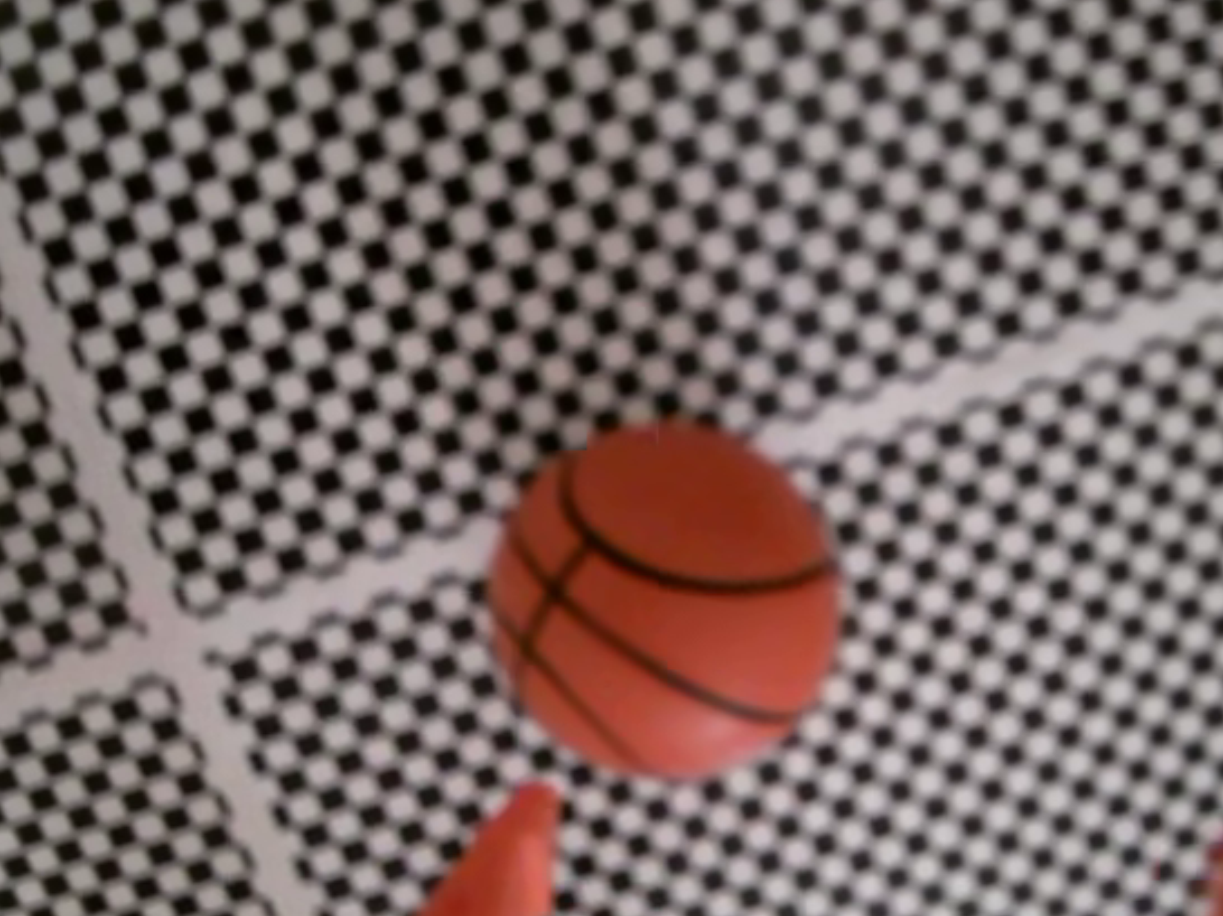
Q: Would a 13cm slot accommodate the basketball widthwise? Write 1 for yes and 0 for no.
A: 1
